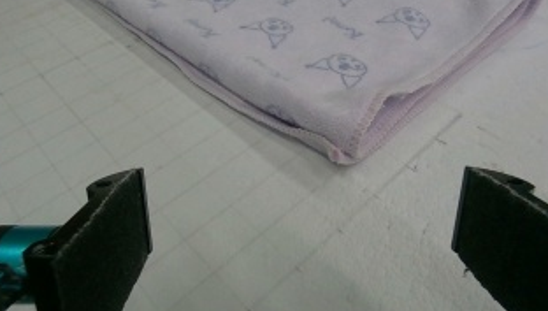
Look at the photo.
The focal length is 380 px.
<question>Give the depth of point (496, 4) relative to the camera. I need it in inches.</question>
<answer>9.1 inches</answer>
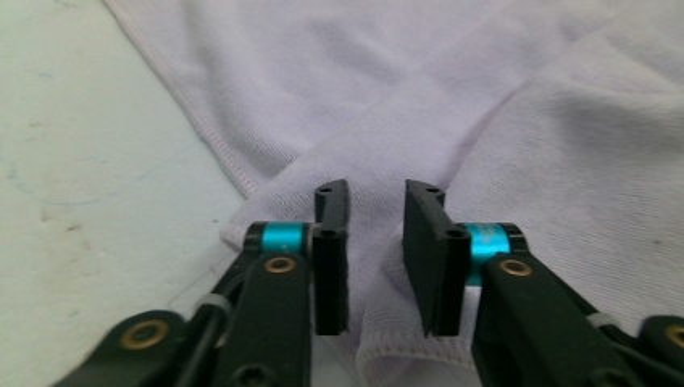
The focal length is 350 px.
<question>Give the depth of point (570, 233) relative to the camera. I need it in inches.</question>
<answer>5.4 inches</answer>
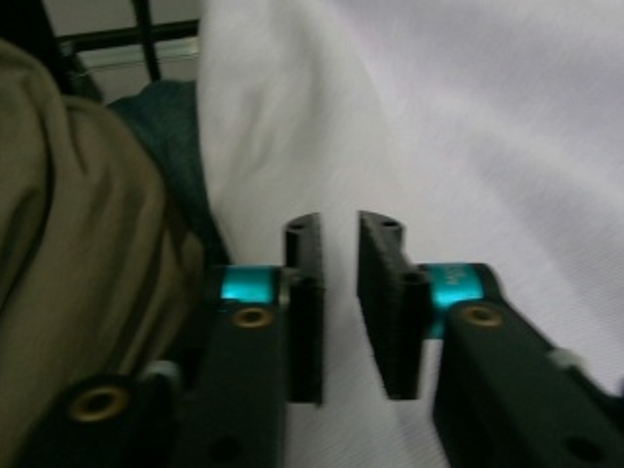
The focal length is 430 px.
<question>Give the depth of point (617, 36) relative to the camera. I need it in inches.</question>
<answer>8.5 inches</answer>
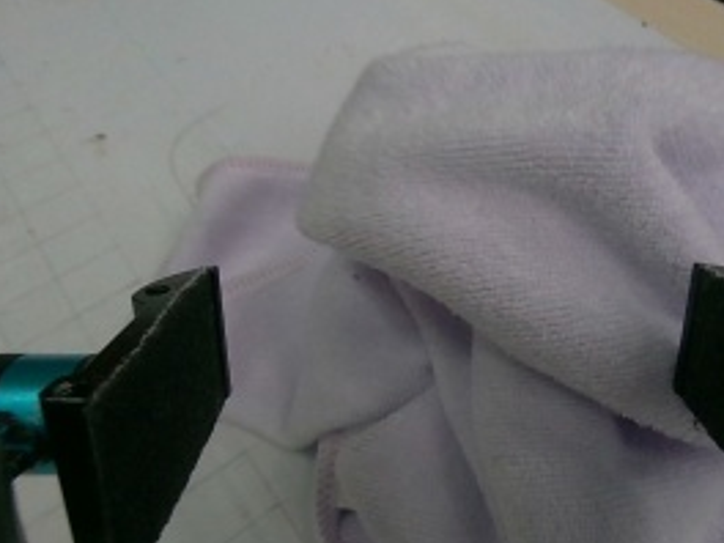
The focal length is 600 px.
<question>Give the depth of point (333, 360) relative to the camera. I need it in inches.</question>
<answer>6.5 inches</answer>
